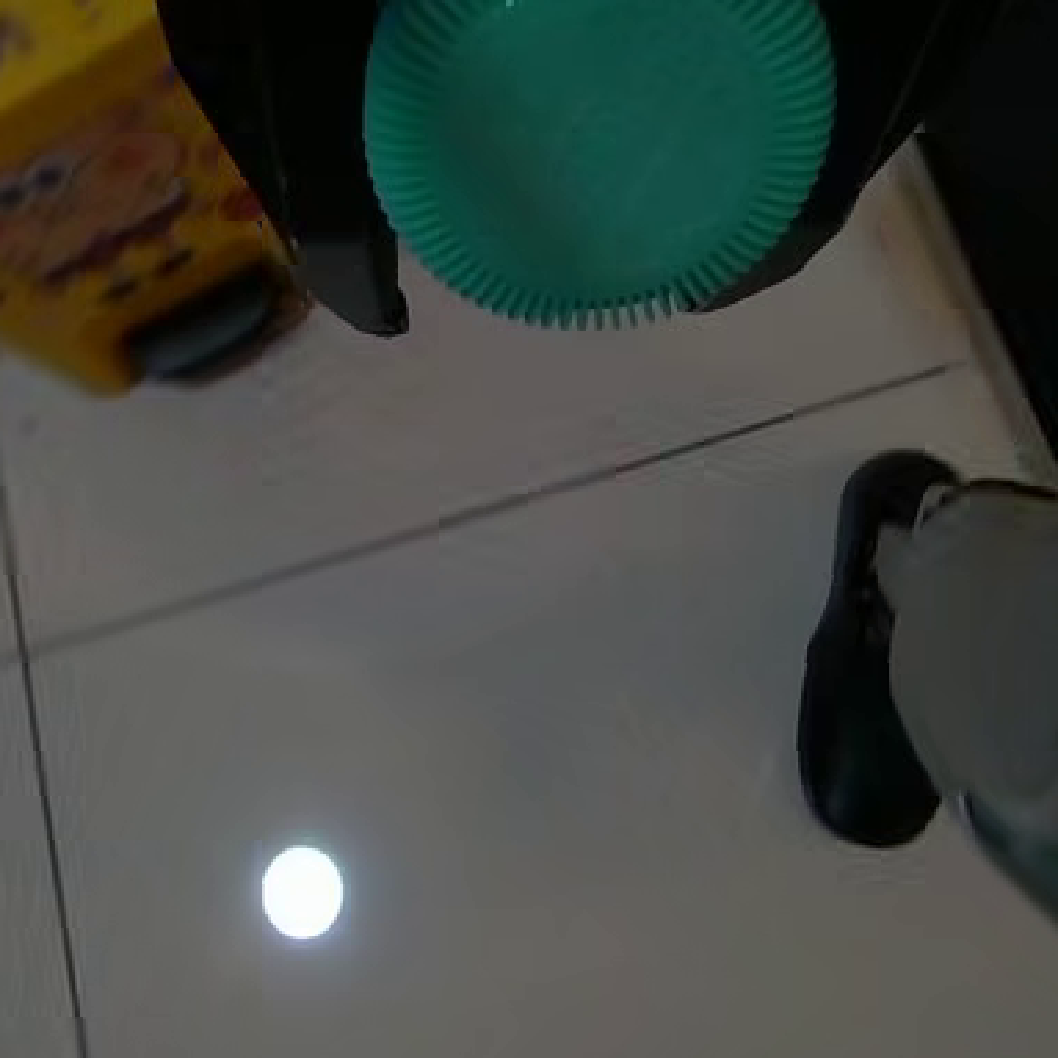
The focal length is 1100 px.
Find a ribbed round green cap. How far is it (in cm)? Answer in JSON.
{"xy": [600, 67], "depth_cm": 6.7}
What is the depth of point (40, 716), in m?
0.57
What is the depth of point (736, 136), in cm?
7.0
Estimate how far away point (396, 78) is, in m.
0.07
